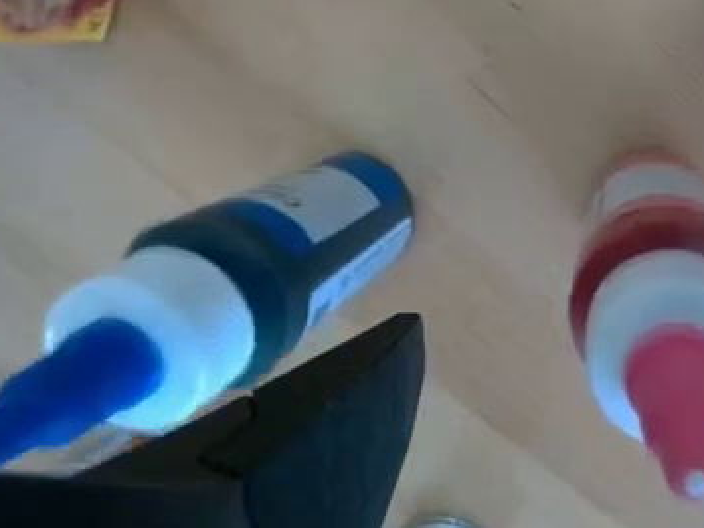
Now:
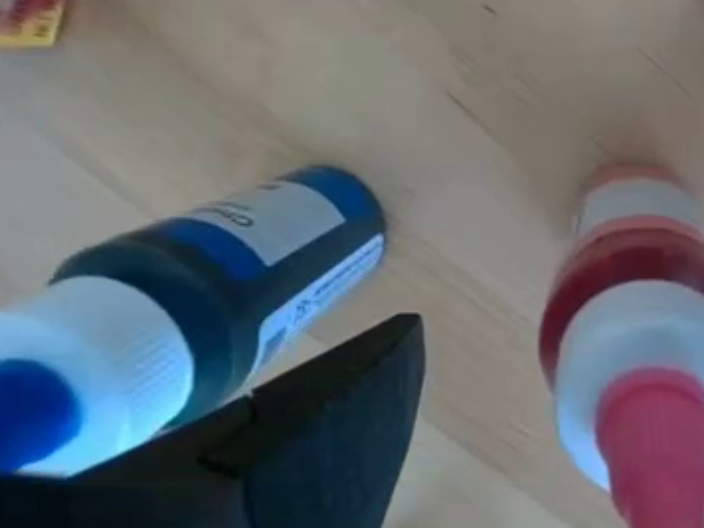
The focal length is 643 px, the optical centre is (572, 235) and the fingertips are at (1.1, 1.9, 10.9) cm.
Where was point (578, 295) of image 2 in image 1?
[605, 266]
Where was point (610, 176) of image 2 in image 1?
[628, 162]
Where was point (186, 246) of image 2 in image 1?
[245, 222]
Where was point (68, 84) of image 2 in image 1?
[116, 77]
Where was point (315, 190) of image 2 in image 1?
[352, 175]
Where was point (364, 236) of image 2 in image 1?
[396, 219]
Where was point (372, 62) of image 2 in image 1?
[402, 55]
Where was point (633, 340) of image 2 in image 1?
[658, 301]
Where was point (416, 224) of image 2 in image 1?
[443, 209]
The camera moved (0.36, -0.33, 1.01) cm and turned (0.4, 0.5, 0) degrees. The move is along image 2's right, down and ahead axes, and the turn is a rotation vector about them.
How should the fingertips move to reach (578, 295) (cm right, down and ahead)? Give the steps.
Match in image 1: (605, 266)
Lens distortion: small
Corrected for the turn = (605, 266) rotated by (-0.4, -0.5, 0) degrees = (599, 270)
Parallax in y = 270 − 295 = -25 px
Pixels from centre = 270 − 235 = 35 px
Depth = (focal length × move down − pixels from centre × move ahead) ÷ parallax = (643 × (-0.33) − 35 × 1.01) ÷ (-25) = (-212.19 − 35.35) ÷ (-25) = -247.54 ÷ (-25) = 9.9 cm
Right of the camera = (x − centre x) × depth ÷ focal length = (578 − 572) × 9.9 ÷ 643 = 0.1 cm
Down from the camera = (y − centre y) × depth ÷ focal length = (295 − 235) × 9.9 ÷ 643 = 0.9 cm
Offset = (right, down, depth) − fingertips = (0.1, 0.9, 9.9) − (1.1, 1.9, 10.9) = (-1.0, -1.0, -1.0) cm
Between the fingers? maybe
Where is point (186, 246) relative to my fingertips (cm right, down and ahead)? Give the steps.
Match in image 1: (245, 222)
Lens distortion: small
Corrected for the turn = (245, 222) rotated by (-0.4, -0.5, 0) degrees = (238, 226)
Parallax in x = 238 − 186 = 52 px
Pixels from centre = 238 − 572 = -334 px
Depth = (focal length × move right − pixels from centre × move ahead) ÷ parallax = (643 × 0.36 − (-334) × 1.01) ÷ 52 = (231.48 − (-337.34)) ÷ 52 = 568.82 ÷ 52 = 10.9 cm
Right of the camera = (x − centre x) × depth ÷ focal length = (186 − 572) × 10.9 ÷ 643 = -6.5 cm
Down from the camera = (y − centre y) × depth ÷ focal length = (246 − 235) × 10.9 ÷ 643 = 0.2 cm
Offset = (right, down, depth) − fingertips = (-6.5, 0.2, 10.9) − (1.1, 1.9, 10.9) = (-7.6, -1.7, 0.0) cm
Between the fingers? no
